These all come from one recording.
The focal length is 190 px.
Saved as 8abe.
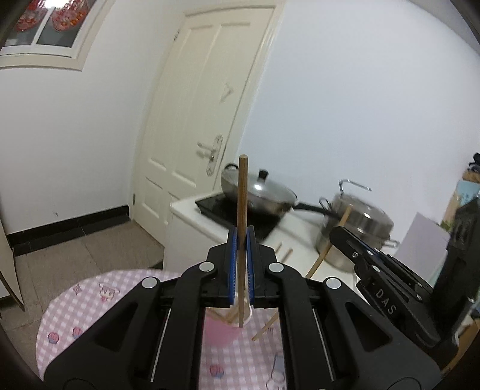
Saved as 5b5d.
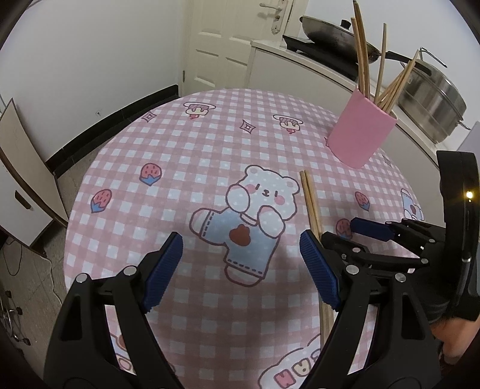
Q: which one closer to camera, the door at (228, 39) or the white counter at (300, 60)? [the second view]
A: The white counter, it seems.
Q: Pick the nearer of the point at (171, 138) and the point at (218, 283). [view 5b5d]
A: Should be the point at (218, 283).
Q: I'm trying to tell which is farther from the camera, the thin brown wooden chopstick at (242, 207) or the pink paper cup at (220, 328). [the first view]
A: I think the pink paper cup.
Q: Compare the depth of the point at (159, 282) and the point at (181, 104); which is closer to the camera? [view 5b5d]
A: Going with the point at (159, 282).
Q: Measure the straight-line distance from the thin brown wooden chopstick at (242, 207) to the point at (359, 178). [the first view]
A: Around 88 centimeters, point to point.
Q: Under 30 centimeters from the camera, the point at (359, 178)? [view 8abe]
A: no
